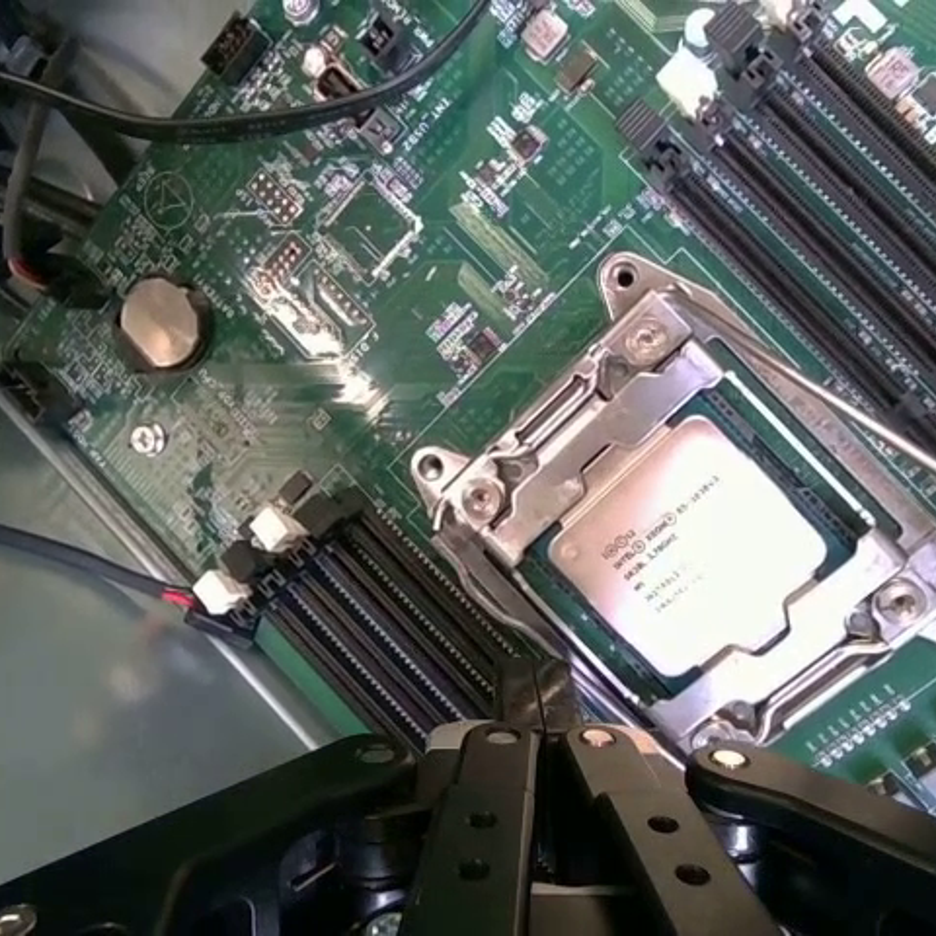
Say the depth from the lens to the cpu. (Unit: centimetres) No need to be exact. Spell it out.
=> Fifteen centimetres.
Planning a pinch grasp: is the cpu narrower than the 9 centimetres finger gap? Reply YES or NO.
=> YES.
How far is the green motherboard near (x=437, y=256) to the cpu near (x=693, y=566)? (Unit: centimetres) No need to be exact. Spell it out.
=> Eight centimetres.
